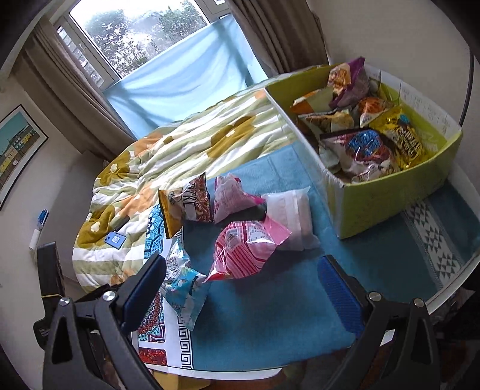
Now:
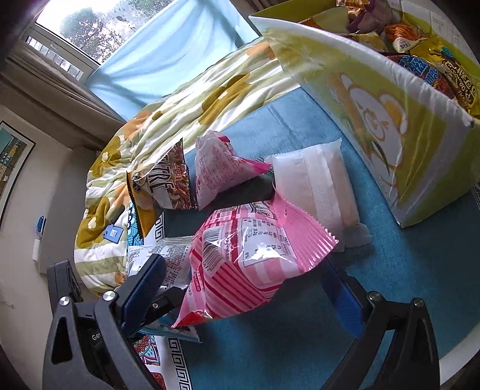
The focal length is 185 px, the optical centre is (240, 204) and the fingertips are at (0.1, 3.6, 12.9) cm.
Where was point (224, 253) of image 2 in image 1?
[240, 239]
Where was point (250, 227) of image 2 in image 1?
[253, 228]
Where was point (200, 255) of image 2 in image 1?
[223, 243]
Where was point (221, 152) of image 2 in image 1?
[236, 189]
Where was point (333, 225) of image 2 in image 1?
[296, 235]
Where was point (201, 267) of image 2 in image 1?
[224, 249]
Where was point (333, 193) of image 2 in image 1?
[298, 218]
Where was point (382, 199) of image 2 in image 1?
[329, 223]
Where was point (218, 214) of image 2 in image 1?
[234, 223]
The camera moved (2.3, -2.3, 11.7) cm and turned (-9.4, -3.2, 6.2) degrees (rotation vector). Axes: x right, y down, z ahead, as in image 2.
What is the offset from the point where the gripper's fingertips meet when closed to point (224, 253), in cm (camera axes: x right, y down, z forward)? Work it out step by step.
Same point in image 1: (240, 239)
Lens distortion: small
With the camera's turn undone = (240, 239) rotated by (9.4, 3.2, -6.2) degrees = (252, 208)
Disparity in y = 208 − 253 = -45 px
Pixels from centre = 208 − 204 = 4 px
Depth = (focal length × move down − pixels from centre × move ahead) ÷ disparity = (185 × (-2.3) − 4 × 11.7) ÷ (-45) = (-425.5 − 46.8) ÷ (-45) = -472.3 ÷ (-45) = 10.5 cm
Right of the camera = (x − centre x) × depth ÷ focal length = (224 − 240) × 10.5 ÷ 185 = -0.9 cm
Down from the camera = (y − centre y) × depth ÷ focal length = (253 − 204) × 10.5 ÷ 185 = 2.8 cm
Offset = (right, down, depth) − fingertips = (-0.9, 2.8, 10.5) − (0.1, 3.6, 12.9) = (-1.0, -0.8, -2.4) cm
Between the fingers? maybe
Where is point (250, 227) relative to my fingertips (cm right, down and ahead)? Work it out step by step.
Same point in image 1: (253, 228)
Lens distortion: small
With the camera's turn undone = (253, 228) rotated by (9.4, 3.2, -6.2) degrees = (264, 196)
Disparity in y = 196 − 227 = -31 px
Pixels from centre = 196 − 204 = -8 px
Depth = (focal length × move down − pixels from centre × move ahead) ÷ disparity = (185 × (-2.3) − (-8) × 11.7) ÷ (-31) = (-425.5 − (-93.6)) ÷ (-31) = -331.9 ÷ (-31) = 10.7 cm
Right of the camera = (x − centre x) × depth ÷ focal length = (250 − 240) × 10.7 ÷ 185 = 0.6 cm
Down from the camera = (y − centre y) × depth ÷ focal length = (227 − 204) × 10.7 ÷ 185 = 1.3 cm
Offset = (right, down, depth) − fingertips = (0.6, 1.3, 10.7) − (0.1, 3.6, 12.9) = (0.5, -2.3, -2.2) cm
Between the fingers? no
